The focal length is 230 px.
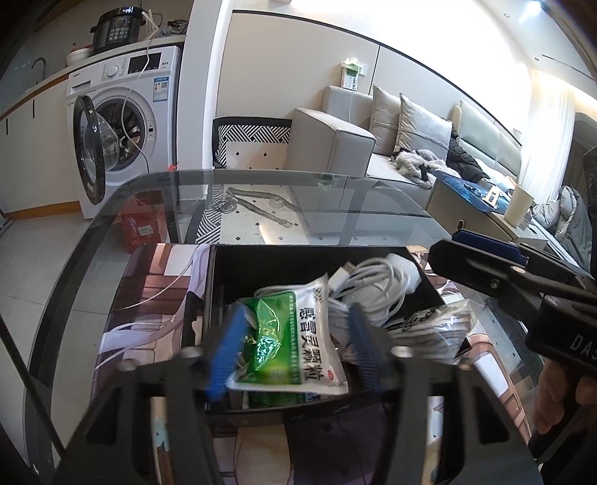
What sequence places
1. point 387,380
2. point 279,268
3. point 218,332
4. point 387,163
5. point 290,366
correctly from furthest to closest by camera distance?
point 387,163 > point 279,268 > point 290,366 > point 218,332 > point 387,380

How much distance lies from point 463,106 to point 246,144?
1865 millimetres

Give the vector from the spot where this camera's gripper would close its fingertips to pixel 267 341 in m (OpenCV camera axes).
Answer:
(-0.018, 0.023, 0.001)

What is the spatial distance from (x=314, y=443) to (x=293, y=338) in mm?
90

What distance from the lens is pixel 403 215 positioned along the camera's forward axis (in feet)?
1.548

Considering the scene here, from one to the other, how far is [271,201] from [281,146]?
1.227 meters

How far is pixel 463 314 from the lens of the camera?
116mm

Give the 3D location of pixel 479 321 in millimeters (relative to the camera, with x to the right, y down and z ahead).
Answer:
(260, 104, 236)

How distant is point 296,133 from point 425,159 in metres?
0.794

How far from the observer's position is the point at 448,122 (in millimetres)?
1162

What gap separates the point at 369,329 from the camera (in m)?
0.090

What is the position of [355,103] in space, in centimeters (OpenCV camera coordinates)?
(38.7, -94.6, 124.7)

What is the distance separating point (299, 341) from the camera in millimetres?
133

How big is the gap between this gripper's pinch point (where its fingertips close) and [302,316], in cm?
2.0

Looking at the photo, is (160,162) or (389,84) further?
(389,84)

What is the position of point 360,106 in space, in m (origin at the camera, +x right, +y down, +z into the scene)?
(0.425, -0.934, 1.263)

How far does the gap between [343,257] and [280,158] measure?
150.9 centimetres

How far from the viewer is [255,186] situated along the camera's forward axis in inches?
18.38

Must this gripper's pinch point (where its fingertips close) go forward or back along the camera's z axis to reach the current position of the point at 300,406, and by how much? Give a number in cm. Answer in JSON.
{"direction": "back", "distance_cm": 4.4}

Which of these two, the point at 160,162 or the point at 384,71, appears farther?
the point at 384,71

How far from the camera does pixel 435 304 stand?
164 mm

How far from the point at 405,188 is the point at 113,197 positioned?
1111mm

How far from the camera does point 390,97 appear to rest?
1129 millimetres

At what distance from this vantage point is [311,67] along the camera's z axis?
1.153 m

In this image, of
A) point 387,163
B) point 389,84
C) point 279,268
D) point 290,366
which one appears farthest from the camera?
point 389,84

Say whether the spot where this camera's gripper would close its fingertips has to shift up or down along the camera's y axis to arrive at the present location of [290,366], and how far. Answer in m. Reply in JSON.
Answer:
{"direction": "down", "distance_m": 0.033}

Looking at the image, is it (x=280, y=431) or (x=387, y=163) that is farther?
(x=387, y=163)
